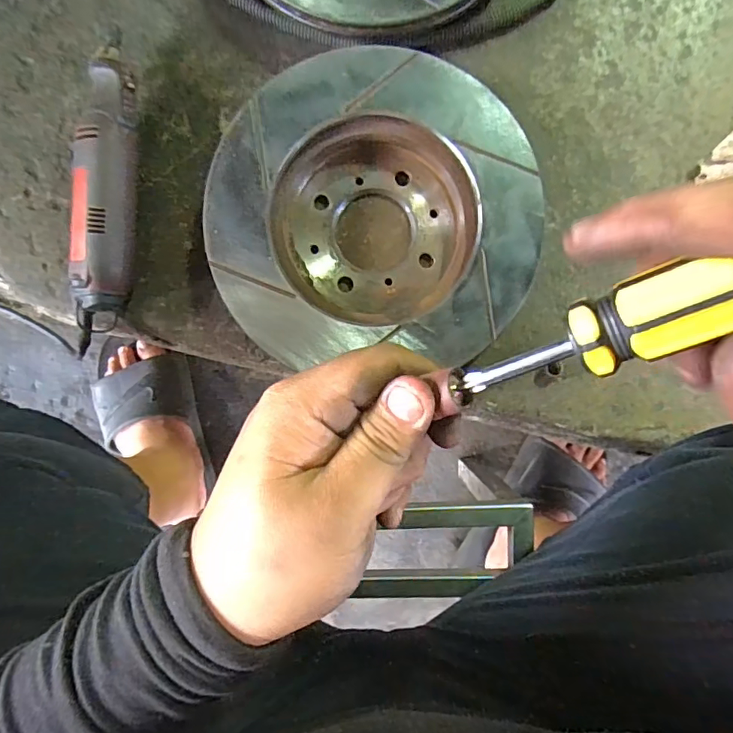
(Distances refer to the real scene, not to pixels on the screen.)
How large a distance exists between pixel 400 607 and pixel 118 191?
22.92 inches

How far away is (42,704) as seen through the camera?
160mm

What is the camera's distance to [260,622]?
149 mm

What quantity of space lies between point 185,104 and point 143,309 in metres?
0.17

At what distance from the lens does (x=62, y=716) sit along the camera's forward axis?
0.520 ft

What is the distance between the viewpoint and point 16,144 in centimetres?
41.6

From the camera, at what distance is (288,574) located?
0.476 feet

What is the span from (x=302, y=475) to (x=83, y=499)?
254 millimetres

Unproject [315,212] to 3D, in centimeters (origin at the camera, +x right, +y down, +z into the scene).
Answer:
(-4.3, -12.7, 41.5)

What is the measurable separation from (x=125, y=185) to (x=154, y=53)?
122 mm

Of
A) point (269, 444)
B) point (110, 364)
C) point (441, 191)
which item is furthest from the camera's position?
point (110, 364)

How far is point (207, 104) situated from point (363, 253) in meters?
0.18

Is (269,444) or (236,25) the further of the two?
(236,25)

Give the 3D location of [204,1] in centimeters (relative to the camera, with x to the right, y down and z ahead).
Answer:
(-13.4, -30.3, 41.5)

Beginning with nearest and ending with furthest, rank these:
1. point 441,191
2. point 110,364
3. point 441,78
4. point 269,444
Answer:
point 269,444, point 441,78, point 441,191, point 110,364

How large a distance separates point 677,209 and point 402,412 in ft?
0.29

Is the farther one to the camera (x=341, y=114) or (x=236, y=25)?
(x=236, y=25)

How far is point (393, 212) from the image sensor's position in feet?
1.38

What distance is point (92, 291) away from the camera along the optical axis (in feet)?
1.26

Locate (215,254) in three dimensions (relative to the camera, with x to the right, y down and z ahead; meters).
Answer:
(-0.114, -0.084, 0.378)

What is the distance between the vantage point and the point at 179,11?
1.358 feet

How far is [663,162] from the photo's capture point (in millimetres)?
421
